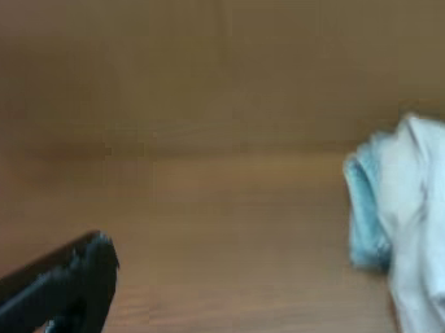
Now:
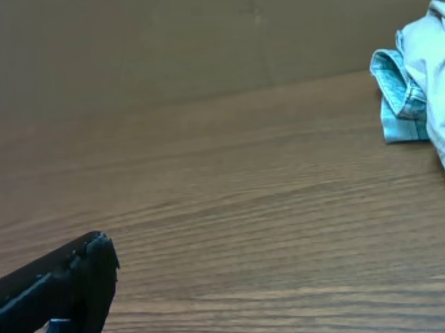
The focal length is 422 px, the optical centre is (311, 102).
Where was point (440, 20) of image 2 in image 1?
[415, 145]
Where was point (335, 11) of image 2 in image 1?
[317, 102]
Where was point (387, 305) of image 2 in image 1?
out of view
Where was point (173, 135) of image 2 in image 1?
[151, 208]
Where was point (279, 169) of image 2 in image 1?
[255, 280]
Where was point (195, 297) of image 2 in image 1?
out of view
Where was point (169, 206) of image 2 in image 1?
[154, 314]
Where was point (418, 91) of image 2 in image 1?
[386, 242]
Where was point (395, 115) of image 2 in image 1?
[362, 248]
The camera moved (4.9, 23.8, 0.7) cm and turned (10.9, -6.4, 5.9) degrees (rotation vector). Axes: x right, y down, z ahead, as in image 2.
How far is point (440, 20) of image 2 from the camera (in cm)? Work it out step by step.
Match in image 1: (415, 145)
Lens distortion: small
Without the rotation = (415, 145) rotated by (-10.9, 6.4, -5.9) degrees = (480, 217)
Disparity in y = 217 − 20 = 197 px
Pixels from centre = 217 − 102 = 115 px
Depth = (focal length × move down − pixels from centre × move ahead) ÷ disparity = (422 × 23.8 − 115 × 0.7) ÷ 197 = (10043.6 − 80.5) ÷ 197 = 9963.1 ÷ 197 = 50.6 cm
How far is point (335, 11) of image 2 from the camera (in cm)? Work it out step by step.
Match in image 1: (317, 102)
Lens distortion: small
Without the rotation = (317, 102) rotated by (-10.9, 6.4, -5.9) degrees = (369, 180)
Disparity in y = 180 − 11 = 169 px
Pixels from centre = 180 − 102 = 78 px
Depth = (focal length × move down − pixels from centre × move ahead) ÷ disparity = (422 × 23.8 − 78 × 0.7) ÷ 169 = (10043.6 − 54.6) ÷ 169 = 9989 ÷ 169 = 59.1 cm
